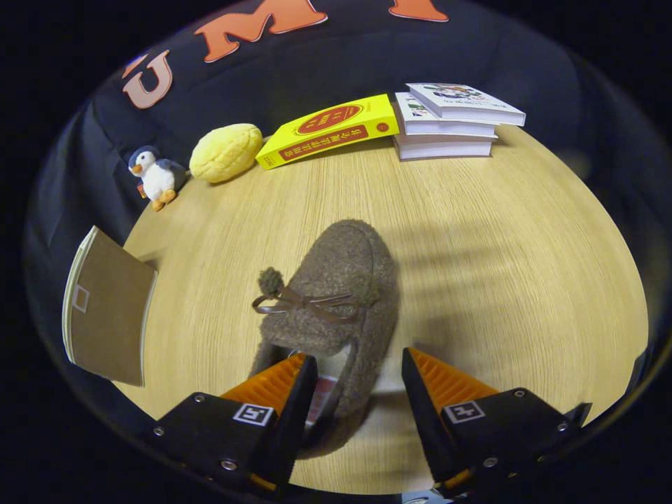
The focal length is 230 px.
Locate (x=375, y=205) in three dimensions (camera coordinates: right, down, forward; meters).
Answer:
(0.049, -0.067, 0.280)

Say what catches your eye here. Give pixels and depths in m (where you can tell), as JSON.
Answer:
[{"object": "penguin toy", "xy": [155, 175]}, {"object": "yellow bun", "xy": [226, 152], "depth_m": 0.386}, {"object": "shoe", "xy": [338, 280], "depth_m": 0.158}, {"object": "bench", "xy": [500, 245], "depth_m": 0.200}, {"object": "yellow book", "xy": [328, 129], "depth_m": 0.340}]

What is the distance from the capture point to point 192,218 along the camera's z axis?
1.372ft

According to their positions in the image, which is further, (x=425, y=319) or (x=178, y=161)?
(x=178, y=161)

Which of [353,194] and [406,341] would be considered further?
[353,194]

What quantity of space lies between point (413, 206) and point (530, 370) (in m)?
0.25

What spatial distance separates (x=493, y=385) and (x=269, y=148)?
52.2cm

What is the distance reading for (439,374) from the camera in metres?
0.10

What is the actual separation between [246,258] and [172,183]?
0.49 m

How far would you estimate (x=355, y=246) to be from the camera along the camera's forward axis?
0.579 ft

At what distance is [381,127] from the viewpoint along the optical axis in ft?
1.03

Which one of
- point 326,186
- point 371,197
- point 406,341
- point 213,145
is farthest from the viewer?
point 213,145

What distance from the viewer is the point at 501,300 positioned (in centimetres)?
17.0

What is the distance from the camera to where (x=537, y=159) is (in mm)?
252

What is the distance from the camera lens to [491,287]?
0.594ft

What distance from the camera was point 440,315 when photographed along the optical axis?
0.18 meters

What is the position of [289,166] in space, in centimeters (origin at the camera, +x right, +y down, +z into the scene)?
(-9.2, -18.7, 40.6)

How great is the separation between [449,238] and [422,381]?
0.18 metres
